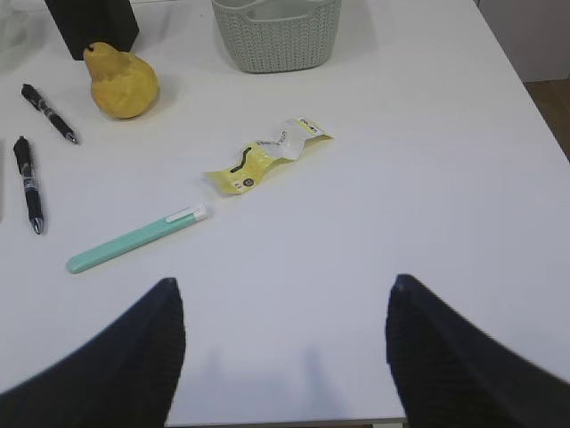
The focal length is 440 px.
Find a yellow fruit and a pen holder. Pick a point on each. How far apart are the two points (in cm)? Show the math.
Yellow fruit: at (126, 82), depth ≈ 47.1 cm
Pen holder: at (85, 21), depth ≈ 54.6 cm
Offset across the image ≈ 12.1 cm
Depth offset = 54.6 - 47.1 = 7.5 cm
Distance = sqrt(offset across the image^2 + depth offset^2) = sqrt(12.1^2 + 7.5^2) = 14.2 cm
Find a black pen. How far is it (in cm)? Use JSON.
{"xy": [22, 146], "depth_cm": 47.5}
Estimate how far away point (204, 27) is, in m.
0.62
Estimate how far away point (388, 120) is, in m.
0.48
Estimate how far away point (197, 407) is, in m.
0.31
